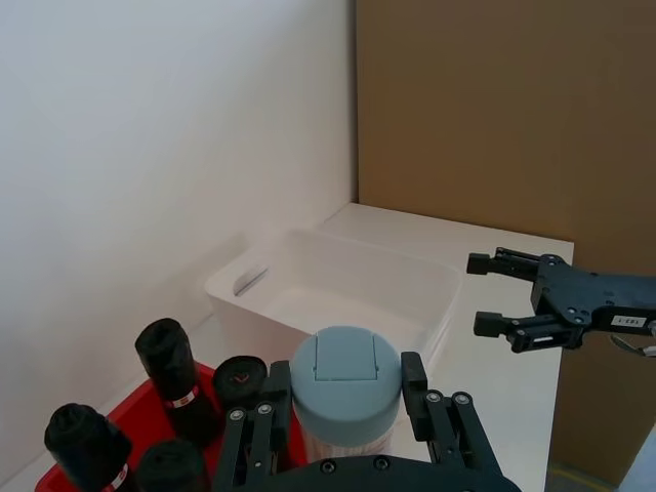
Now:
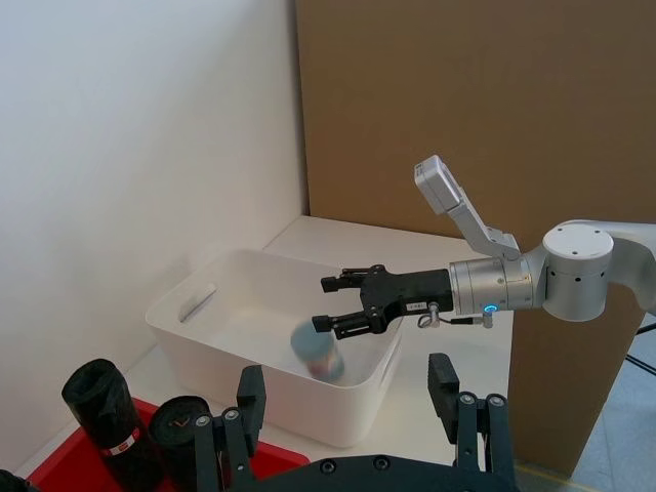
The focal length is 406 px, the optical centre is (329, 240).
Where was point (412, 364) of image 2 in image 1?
[459, 352]
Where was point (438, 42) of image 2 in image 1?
[503, 28]
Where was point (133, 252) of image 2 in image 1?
[196, 226]
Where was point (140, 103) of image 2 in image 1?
[209, 85]
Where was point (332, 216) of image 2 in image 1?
[383, 204]
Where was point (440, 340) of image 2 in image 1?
hidden
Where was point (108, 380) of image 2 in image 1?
[174, 338]
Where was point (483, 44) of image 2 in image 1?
[552, 30]
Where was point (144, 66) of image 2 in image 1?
[214, 49]
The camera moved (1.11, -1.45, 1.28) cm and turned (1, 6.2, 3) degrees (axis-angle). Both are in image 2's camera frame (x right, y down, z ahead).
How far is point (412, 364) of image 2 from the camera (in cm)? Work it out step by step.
Match in image 1: (459, 352)
Lens distortion: small
Without the rotation = (459, 352) rotated by (-1, -6.2, -3) degrees = (418, 351)
Disparity in y = 351 − 364 = -13 px
Pixels from centre = 351 − 240 = 111 px
Depth = (focal length × move down − pixels from centre × move ahead) / disparity = (406 × (-1.45) − 111 × 1.28) / (-13) = (-588.7 − 142.08) / (-13) = -730.78 / (-13) = 56.2 cm
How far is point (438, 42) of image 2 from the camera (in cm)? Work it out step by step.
Match in image 1: (503, 28)
Lens distortion: small
Without the rotation = (503, 28) rotated by (-1, -6.2, -3) degrees = (441, 37)
Disparity in y = 37 − 42 = -5 px, too small to triangulate
Estimated depth ≈ 69.4 cm
